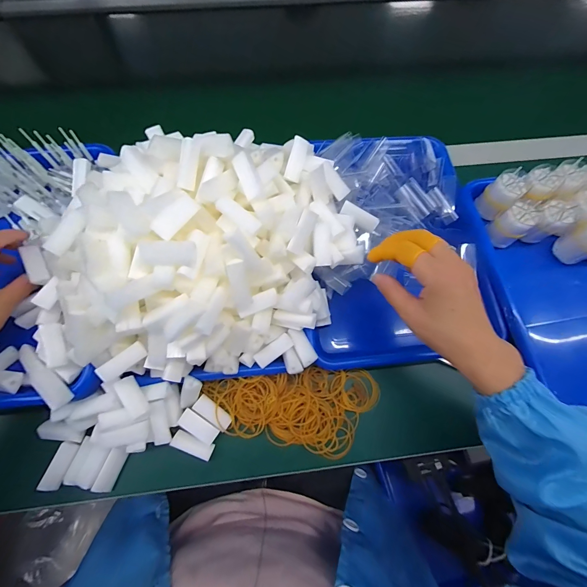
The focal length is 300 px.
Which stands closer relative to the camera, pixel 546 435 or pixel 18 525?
pixel 546 435

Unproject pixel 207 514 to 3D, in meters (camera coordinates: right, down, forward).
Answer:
(-0.118, 0.304, 0.417)

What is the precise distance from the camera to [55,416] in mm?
325

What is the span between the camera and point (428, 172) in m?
0.45

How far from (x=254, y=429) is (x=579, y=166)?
1.779ft

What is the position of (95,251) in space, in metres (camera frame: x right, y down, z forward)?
(-0.184, -0.039, 0.281)

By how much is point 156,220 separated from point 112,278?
64 millimetres

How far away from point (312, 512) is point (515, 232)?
46.9 cm

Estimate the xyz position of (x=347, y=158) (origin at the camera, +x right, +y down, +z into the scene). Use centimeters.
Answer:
(7.8, -19.4, 43.3)

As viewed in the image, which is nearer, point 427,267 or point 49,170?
point 427,267

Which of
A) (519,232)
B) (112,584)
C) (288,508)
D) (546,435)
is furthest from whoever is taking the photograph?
(288,508)

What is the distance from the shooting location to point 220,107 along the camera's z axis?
4.673ft

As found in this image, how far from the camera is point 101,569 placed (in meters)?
0.29

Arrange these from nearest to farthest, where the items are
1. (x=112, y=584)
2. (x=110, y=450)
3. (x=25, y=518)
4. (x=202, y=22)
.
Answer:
(x=112, y=584), (x=110, y=450), (x=25, y=518), (x=202, y=22)

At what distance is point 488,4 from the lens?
125.0cm

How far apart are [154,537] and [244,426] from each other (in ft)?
0.45

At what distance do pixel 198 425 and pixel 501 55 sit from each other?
1837 mm

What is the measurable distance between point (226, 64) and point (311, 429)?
153.7cm

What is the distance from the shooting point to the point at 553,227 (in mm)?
389

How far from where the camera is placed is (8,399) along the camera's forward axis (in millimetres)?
304

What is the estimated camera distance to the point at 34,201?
1.248 ft

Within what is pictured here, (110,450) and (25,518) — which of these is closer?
(110,450)

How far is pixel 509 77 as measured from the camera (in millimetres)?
1321
